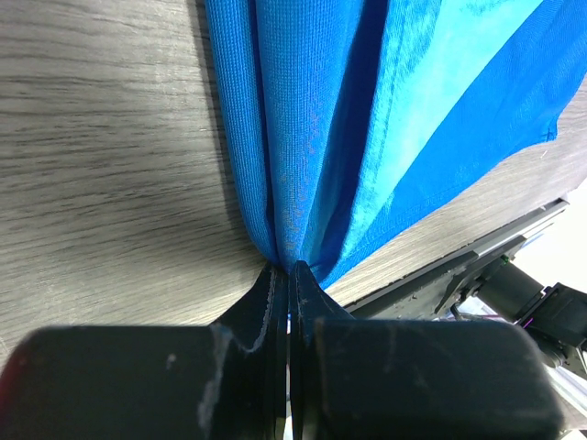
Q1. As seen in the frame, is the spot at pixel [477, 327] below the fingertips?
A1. yes

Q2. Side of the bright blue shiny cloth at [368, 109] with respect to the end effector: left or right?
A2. right

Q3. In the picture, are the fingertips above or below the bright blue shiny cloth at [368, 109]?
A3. below

